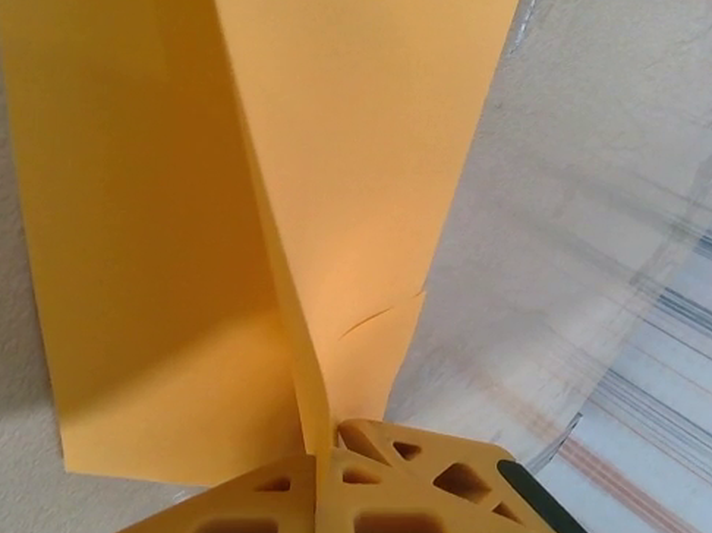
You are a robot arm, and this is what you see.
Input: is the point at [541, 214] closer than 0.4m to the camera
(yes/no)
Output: Yes
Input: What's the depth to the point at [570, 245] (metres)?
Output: 0.253
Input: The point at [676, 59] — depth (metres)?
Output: 0.216
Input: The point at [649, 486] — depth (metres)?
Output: 0.691
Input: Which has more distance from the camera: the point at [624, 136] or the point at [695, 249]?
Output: point at [695, 249]
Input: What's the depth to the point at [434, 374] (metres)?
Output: 0.214
